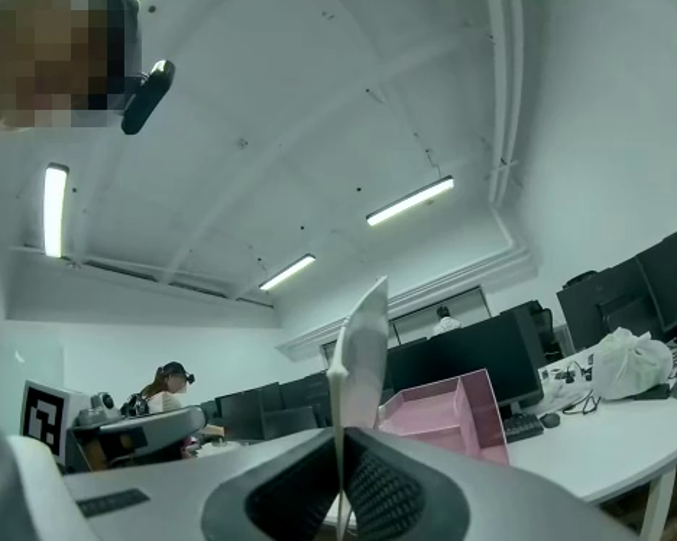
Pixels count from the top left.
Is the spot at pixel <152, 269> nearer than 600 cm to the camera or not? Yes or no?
Yes.
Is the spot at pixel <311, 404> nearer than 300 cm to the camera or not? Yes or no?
Yes.
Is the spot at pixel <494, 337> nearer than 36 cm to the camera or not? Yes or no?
No.
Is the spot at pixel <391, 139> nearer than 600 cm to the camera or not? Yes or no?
Yes.
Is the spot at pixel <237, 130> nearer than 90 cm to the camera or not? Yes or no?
No.
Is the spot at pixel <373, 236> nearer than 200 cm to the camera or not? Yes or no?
No.
